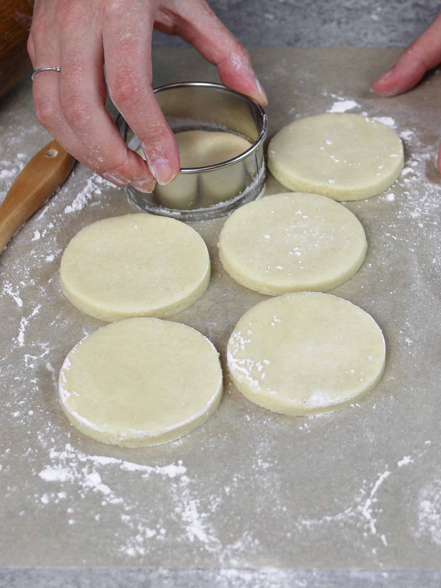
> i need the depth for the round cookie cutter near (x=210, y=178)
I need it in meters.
About 0.444 meters from the camera.
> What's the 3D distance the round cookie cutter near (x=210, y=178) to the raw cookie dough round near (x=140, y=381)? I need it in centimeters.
Roughly 11.9 centimeters in a straight line.
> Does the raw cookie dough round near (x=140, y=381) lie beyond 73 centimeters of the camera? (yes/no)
no
